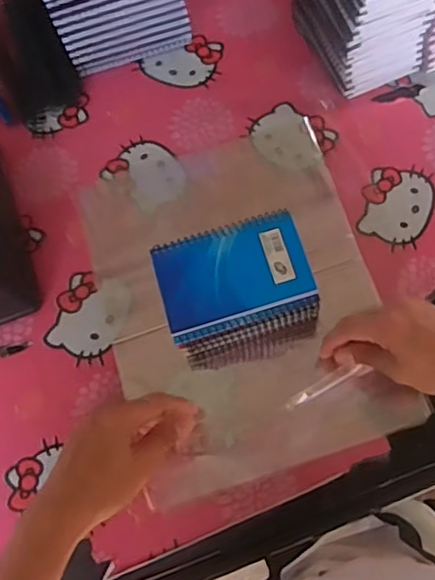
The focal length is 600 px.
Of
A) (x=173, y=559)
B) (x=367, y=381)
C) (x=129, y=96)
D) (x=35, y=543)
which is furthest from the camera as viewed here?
(x=129, y=96)

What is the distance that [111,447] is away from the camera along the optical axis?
458 mm

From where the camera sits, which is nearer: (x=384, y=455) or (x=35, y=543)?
(x=35, y=543)

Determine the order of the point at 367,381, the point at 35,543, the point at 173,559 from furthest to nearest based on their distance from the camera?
the point at 367,381
the point at 173,559
the point at 35,543

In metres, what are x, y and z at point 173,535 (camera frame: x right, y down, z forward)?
(-0.036, 0.208, 0.517)

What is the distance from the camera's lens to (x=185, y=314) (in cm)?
51.4

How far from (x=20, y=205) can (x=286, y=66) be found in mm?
320

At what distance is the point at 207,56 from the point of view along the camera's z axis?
66.8cm

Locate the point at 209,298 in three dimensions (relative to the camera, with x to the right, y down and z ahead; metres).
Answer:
(-0.006, 0.007, 0.519)

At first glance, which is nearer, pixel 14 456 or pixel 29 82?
pixel 14 456

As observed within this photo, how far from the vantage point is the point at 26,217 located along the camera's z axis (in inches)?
24.35

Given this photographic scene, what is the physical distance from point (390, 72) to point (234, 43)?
17.8cm

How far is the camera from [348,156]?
611 mm

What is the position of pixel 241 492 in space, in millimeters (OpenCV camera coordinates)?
(23, 177, 526)

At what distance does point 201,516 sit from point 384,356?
210 millimetres

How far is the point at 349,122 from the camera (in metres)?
0.623

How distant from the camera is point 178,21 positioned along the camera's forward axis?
0.637 meters

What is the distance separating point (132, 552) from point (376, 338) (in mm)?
273

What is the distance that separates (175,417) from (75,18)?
40.2 centimetres

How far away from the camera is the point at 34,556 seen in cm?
41.3

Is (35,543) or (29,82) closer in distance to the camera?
(35,543)

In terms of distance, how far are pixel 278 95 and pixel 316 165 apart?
0.094m

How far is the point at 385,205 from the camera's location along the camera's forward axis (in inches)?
23.30
